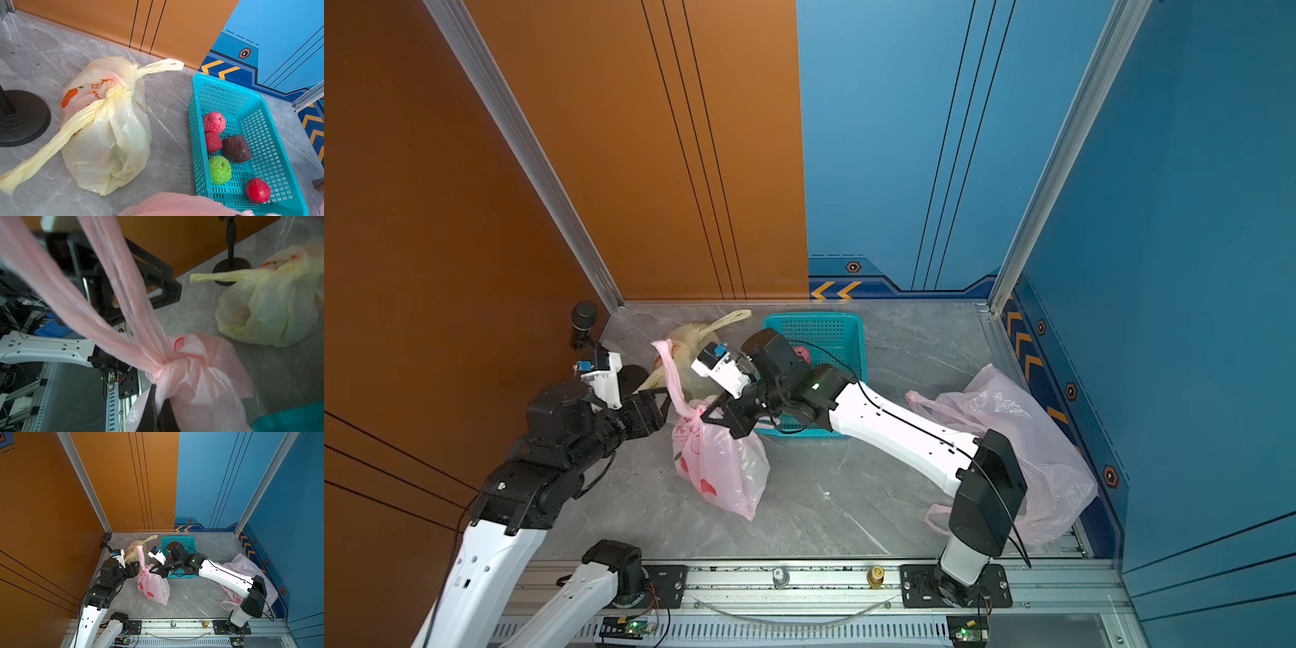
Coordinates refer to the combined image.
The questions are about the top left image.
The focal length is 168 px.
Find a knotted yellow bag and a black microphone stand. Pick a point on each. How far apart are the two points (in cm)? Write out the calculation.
Knotted yellow bag: pixel (108, 137), depth ≈ 27.0 cm
Black microphone stand: pixel (8, 118), depth ≈ 30.9 cm
Gap in the image plane ≈ 20.3 cm
Depth gap = 30.9 − 27.0 = 3.9 cm
Straight-line distance = √(gap in the image plane² + depth gap²) = √(20.3² + 3.9²) = 20.7 cm
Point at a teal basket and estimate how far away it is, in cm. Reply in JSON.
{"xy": [223, 84], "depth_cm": 48.5}
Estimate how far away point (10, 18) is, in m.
0.424
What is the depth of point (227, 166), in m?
0.400
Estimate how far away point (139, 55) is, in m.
0.550
